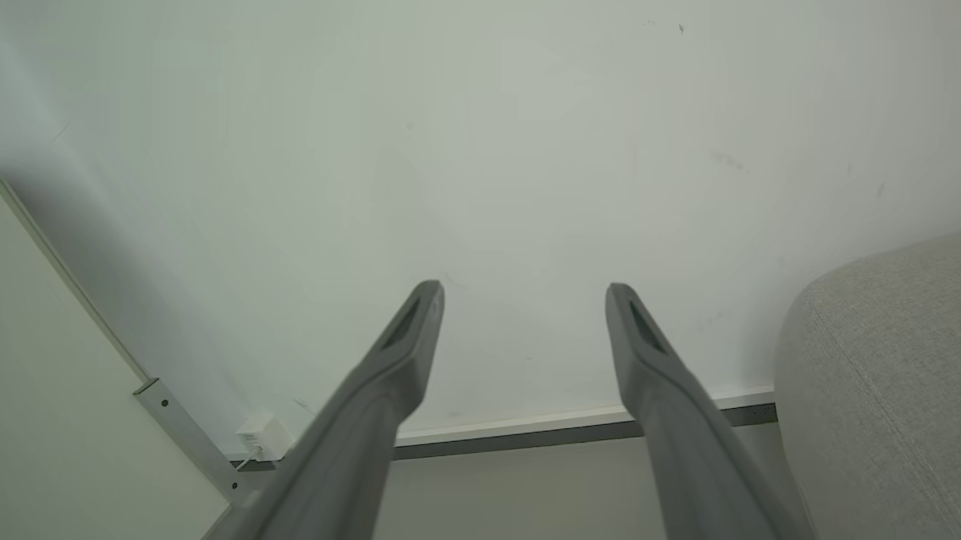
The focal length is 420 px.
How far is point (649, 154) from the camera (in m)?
0.525
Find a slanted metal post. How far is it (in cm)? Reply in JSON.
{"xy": [190, 438], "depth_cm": 78.6}
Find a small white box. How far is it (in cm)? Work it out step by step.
Position in the image: (262, 438)
Edges: (249, 450), (283, 425)
Size in the image = sqrt((283 - 249)^2 + (450 - 425)^2) = 42 px
Real size: about 9.4 cm
Depth = focal length * real size / size in the image = 420 * 9.4 / 42 = 94.0 cm
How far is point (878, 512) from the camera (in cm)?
25.1
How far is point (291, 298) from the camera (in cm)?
76.5
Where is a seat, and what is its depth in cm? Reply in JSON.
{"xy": [938, 370], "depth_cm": 26.4}
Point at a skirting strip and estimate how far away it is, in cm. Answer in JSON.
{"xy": [532, 425], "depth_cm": 77.7}
